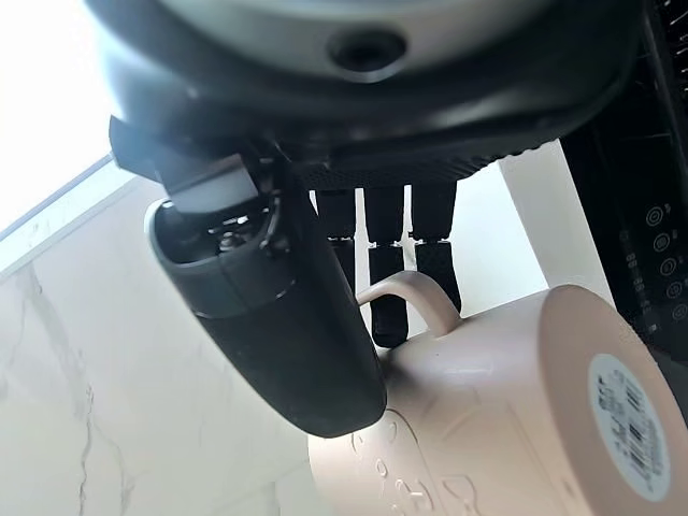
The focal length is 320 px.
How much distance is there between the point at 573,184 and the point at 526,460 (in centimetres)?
21.3

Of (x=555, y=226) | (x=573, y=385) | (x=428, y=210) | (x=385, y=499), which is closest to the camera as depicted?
(x=573, y=385)

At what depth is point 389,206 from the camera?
0.146 meters

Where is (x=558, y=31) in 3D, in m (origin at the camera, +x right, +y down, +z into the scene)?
(0.030, -0.032, 0.044)

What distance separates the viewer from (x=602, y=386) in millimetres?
75

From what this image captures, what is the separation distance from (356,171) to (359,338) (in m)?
0.038

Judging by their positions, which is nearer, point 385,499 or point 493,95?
point 493,95

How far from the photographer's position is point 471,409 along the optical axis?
77 mm

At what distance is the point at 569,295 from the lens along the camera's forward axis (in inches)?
3.41

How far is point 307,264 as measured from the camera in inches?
2.45

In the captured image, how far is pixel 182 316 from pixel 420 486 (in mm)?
757

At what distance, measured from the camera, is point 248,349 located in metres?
0.067

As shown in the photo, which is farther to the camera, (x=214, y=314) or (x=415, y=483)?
(x=415, y=483)

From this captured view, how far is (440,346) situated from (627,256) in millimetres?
264

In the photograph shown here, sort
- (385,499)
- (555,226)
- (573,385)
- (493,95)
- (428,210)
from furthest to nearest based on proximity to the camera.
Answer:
(555,226) → (428,210) → (385,499) → (573,385) → (493,95)

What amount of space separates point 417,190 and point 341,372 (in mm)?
83

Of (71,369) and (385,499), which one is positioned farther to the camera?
(71,369)

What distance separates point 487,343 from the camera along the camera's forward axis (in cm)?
8.1

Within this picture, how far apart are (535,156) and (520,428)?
195mm

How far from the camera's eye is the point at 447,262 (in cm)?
13.5

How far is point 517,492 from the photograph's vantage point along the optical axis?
2.62 inches

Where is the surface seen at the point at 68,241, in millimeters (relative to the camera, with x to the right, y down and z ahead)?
(-562, -59, 674)

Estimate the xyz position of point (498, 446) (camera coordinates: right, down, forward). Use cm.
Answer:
(3.4, 3.8, 7.0)
